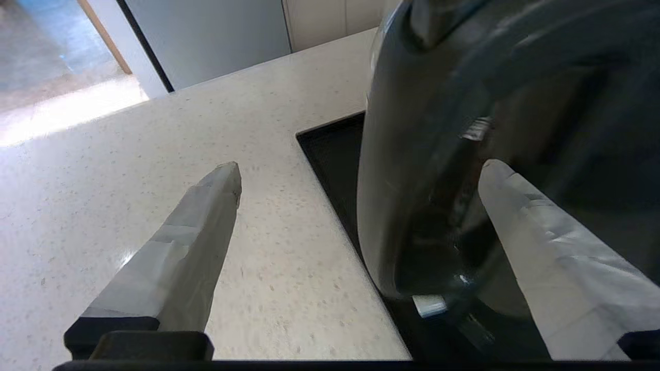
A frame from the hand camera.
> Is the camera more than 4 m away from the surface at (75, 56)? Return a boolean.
False
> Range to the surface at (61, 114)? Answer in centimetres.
221.4 cm.
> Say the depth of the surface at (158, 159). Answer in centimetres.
42.2 cm.
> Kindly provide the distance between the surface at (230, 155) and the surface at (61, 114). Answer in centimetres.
248.0 cm.
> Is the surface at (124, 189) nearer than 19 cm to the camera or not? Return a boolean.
False
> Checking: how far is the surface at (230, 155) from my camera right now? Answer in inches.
16.3 in.
